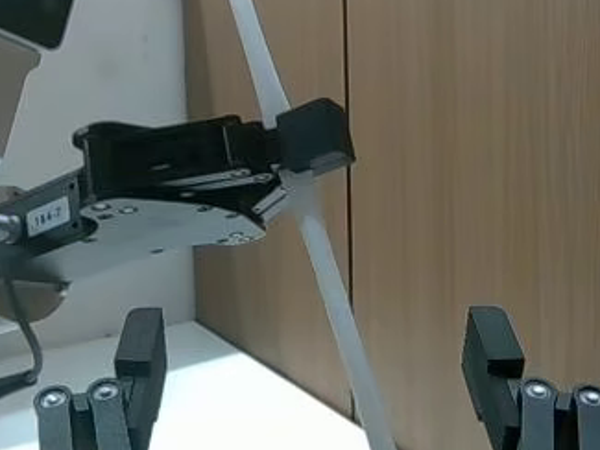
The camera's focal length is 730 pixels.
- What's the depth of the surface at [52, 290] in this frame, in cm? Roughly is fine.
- 29 cm
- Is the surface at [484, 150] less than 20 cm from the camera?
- no
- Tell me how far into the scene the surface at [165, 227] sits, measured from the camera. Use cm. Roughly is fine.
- 25 cm
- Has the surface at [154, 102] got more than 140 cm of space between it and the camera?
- no
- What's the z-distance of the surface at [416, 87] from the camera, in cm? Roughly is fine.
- 56 cm
